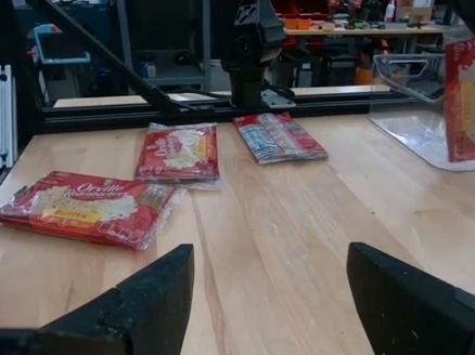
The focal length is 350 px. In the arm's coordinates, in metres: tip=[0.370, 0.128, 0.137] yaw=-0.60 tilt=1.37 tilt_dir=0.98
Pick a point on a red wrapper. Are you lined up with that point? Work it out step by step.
Red wrapper: at (102, 210)
Spot straight below the gripper: below the picture
Error right in the picture ≈ -0.151 m
Error up in the picture ≈ 0.207 m
Picture right, in the arm's axes = (cos(yaw), sin(yaw)) = (cos(-0.60), sin(-0.60)) = (0.825, -0.565)
Picture up, in the arm's axes = (-sin(yaw), cos(yaw)) = (0.565, 0.825)
Move = error right × picture right + error up × picture up = -0.151 × (0.825, -0.565) + 0.207 × (0.565, 0.825) = (-0.008, 0.256) m
Target = tip + move = (0.370, 0.128) + (-0.008, 0.256) = (0.362, 0.384) m
Distance to move = √((-0.008)² + 0.256²) = 0.256 m
Lined up (within 0.02 m)? 0.256 ≥ 0.02, so no
